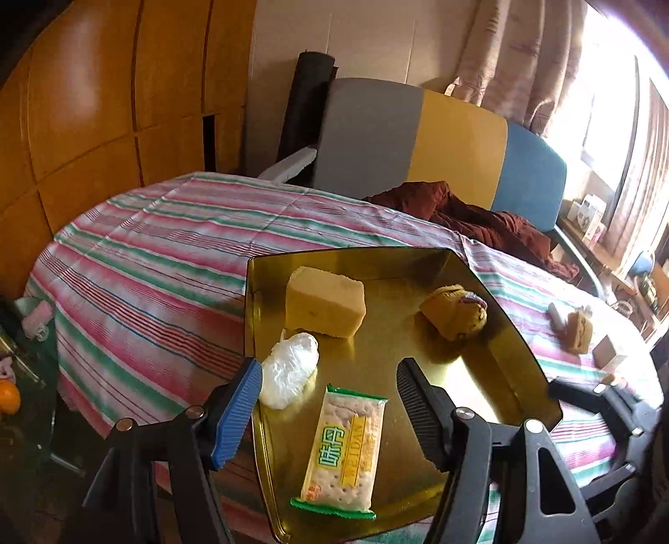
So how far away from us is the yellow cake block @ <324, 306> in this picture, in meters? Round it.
The depth is 0.25 meters.
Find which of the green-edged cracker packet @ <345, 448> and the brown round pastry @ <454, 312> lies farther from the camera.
That would be the brown round pastry.
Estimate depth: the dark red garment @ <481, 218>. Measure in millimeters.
585 millimeters, roughly.
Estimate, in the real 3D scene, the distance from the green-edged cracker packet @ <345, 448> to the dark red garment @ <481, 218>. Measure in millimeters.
My estimate is 659 millimeters.
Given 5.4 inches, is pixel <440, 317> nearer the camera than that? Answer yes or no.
No
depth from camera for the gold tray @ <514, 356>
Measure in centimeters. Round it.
It's 23 centimeters away.
